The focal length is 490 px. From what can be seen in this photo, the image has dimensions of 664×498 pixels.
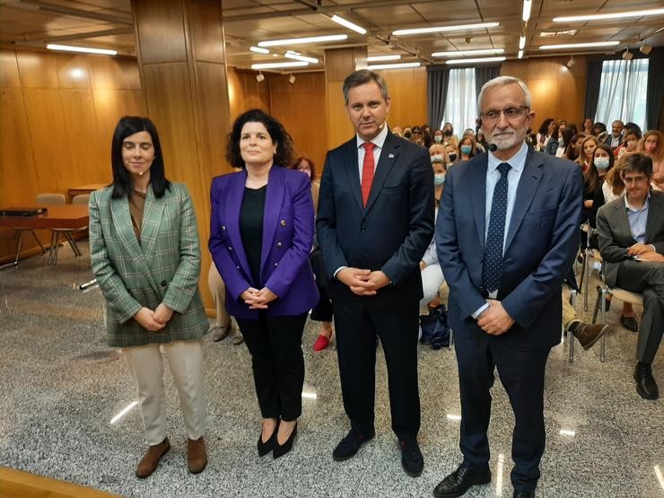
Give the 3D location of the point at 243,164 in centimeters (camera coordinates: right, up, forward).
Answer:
(-46, 43, 254)

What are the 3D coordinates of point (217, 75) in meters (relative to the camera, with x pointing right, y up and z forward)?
(-1.02, 1.54, 4.38)

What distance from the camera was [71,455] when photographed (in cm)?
281

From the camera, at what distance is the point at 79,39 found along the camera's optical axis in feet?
24.3

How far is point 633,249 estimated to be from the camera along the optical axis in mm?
3516

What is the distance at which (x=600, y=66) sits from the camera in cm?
1372

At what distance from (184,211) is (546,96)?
1457 centimetres

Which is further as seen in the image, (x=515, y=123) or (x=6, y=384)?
(x=6, y=384)

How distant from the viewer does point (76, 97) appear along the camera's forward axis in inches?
326

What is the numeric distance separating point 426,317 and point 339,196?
2.05 metres

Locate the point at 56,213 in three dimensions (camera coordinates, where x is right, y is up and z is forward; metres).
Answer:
(-3.49, 0.46, 6.27)

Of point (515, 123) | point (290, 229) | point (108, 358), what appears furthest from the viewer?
point (108, 358)

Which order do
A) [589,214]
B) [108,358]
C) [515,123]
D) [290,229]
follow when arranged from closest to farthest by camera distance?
1. [515,123]
2. [290,229]
3. [108,358]
4. [589,214]

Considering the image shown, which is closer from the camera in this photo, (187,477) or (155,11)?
(187,477)

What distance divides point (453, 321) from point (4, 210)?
621cm

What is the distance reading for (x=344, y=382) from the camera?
2.61 metres

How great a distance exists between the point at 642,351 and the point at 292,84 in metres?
14.4

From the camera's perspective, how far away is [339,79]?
10.1 meters

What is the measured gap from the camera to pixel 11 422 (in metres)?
3.17

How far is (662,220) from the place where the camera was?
355 centimetres

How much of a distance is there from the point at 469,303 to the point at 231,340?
2.63 m

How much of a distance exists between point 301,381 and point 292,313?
0.44 metres
